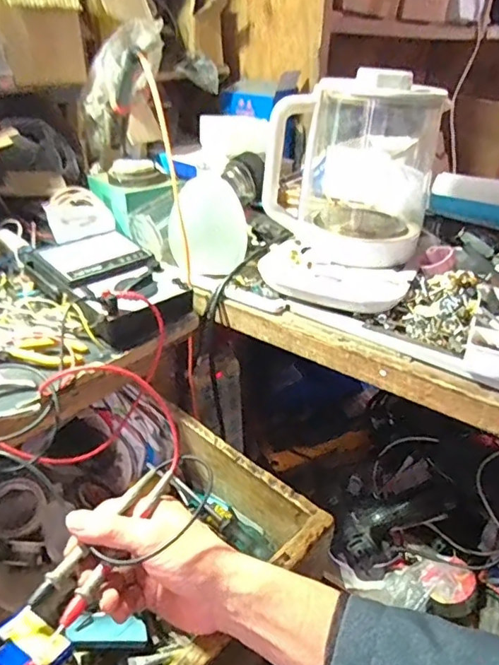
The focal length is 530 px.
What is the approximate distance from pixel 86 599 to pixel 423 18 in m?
1.416

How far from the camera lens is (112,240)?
0.649 metres

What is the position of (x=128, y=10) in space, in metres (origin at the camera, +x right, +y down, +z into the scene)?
(-0.200, -0.532, 0.894)

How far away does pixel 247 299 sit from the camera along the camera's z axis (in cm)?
61.4

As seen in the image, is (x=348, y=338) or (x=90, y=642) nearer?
(x=90, y=642)

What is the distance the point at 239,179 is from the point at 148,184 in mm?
127

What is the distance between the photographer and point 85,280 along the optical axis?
0.573 metres

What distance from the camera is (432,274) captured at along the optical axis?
0.609 m

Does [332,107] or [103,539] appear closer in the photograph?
[103,539]

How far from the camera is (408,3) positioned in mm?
1230

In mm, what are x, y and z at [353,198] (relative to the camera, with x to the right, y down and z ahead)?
(147, -190, 755)

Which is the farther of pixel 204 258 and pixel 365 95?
pixel 204 258

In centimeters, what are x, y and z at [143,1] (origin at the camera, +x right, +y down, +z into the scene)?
(-17.9, -55.7, 91.0)

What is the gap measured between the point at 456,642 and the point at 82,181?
77.8 cm

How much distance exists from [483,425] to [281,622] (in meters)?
0.247

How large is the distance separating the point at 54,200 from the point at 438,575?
27.92 inches

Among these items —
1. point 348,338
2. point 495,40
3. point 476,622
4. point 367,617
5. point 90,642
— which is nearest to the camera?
point 367,617

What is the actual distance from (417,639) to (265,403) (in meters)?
0.600

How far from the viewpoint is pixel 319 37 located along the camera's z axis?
1008 mm

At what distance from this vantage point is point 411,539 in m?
0.780

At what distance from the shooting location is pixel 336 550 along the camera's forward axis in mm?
764

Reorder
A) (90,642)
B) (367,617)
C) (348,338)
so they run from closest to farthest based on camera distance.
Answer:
(367,617), (90,642), (348,338)

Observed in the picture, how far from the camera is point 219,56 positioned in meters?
1.062
